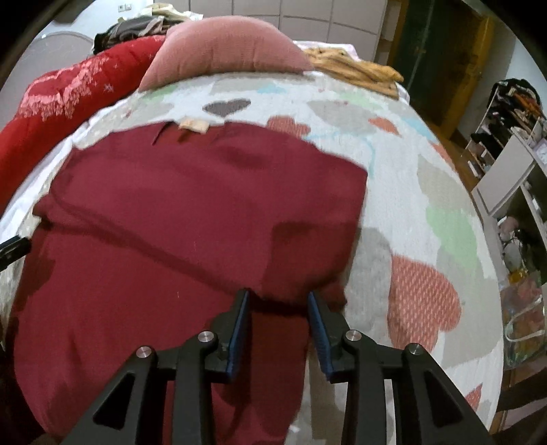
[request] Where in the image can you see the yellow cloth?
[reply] (352, 68)
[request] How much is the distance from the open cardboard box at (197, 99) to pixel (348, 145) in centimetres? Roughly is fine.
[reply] No open cardboard box in view.
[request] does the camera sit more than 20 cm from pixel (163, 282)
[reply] Nope.
